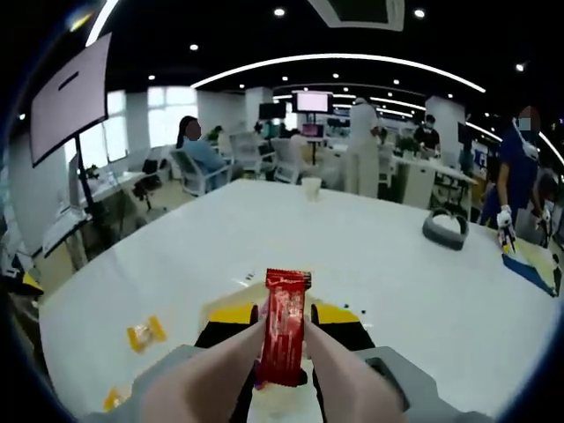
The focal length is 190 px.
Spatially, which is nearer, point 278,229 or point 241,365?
point 241,365

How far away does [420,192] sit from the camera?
198.6 centimetres

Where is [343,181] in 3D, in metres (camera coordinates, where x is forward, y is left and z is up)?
(2.322, -0.756, 0.482)

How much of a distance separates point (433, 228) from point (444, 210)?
82 millimetres

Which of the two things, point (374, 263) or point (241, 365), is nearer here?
point (241, 365)

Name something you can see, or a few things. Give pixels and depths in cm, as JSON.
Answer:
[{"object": "paper cup", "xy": [311, 188], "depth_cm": 69.4}]

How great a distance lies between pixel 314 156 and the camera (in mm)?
2375

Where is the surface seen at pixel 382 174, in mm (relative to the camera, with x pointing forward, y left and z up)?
(2199, -1300, 586)

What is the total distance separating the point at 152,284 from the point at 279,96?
647.9 centimetres

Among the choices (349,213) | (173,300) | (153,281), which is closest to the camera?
(173,300)

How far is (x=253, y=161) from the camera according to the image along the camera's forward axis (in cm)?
228.6

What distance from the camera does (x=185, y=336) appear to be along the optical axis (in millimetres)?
229

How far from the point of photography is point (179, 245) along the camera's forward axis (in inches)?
17.90

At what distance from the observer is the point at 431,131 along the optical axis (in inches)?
97.25

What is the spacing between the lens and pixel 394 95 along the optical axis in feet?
13.741

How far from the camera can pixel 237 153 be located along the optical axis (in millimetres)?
2340

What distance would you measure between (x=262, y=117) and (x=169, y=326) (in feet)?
13.042

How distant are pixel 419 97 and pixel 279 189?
248.82 inches
